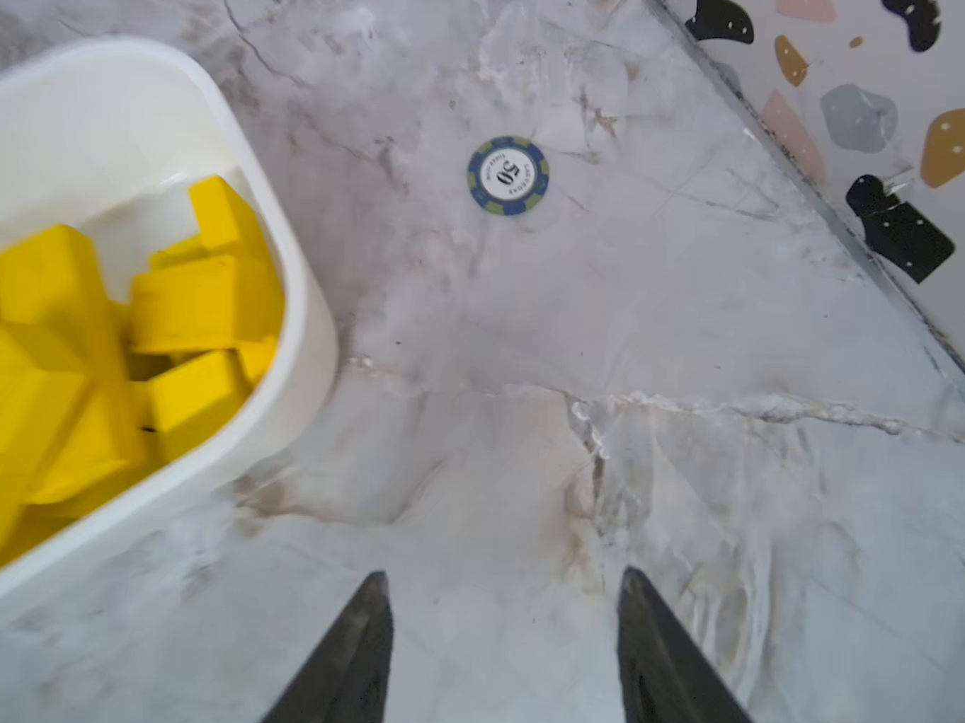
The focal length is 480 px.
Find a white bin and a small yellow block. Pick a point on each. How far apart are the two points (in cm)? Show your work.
White bin: pixel (83, 138), depth ≈ 19.7 cm
Small yellow block: pixel (201, 394), depth ≈ 17.6 cm
Offset across the image ≈ 11.5 cm
Depth offset = 19.7 − 17.6 = 2.1 cm
Distance = √(offset across the image² + depth offset²) = √(11.5² + 2.1²) = 11.7 cm
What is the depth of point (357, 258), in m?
0.223
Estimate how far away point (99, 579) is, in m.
0.188
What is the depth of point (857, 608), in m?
0.179
